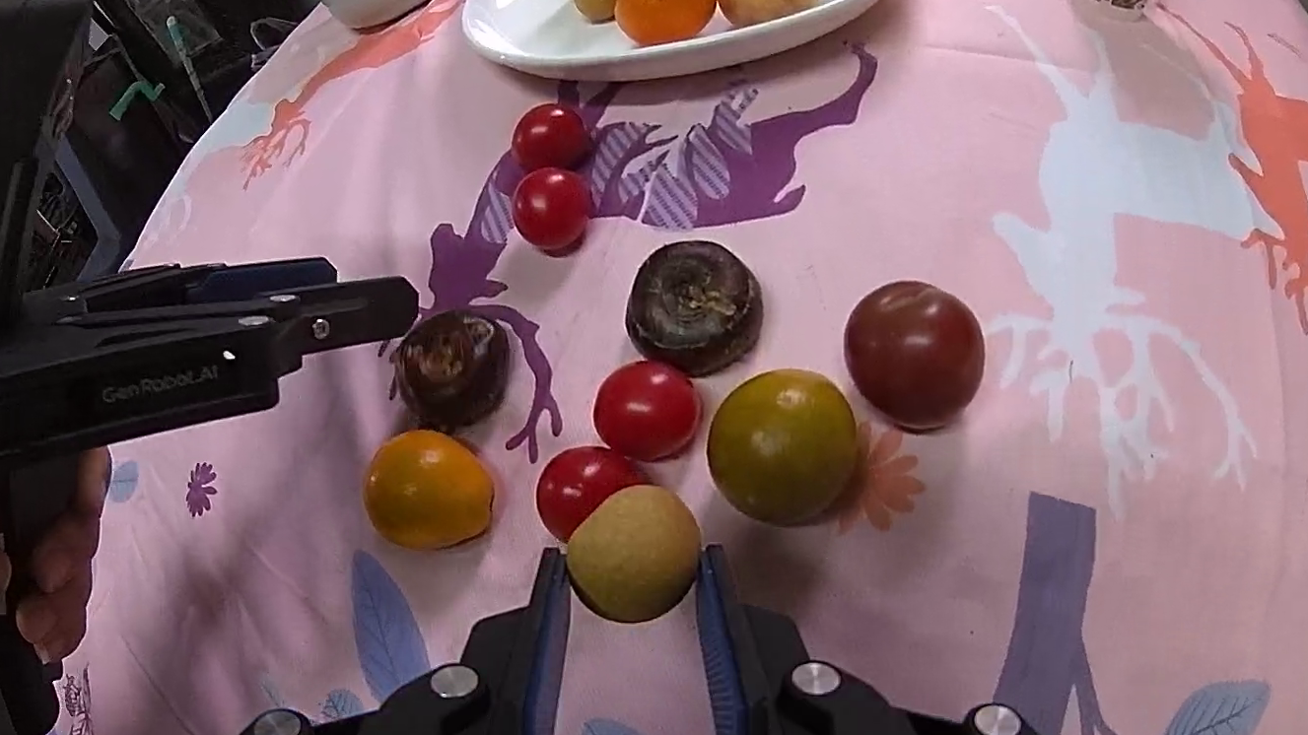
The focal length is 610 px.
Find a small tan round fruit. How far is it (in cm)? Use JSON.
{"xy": [636, 550], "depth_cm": 11.0}
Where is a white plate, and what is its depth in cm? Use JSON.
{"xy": [521, 21], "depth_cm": 30.0}
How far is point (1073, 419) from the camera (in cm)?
14.7
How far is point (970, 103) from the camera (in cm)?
19.9
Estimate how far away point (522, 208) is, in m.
0.213
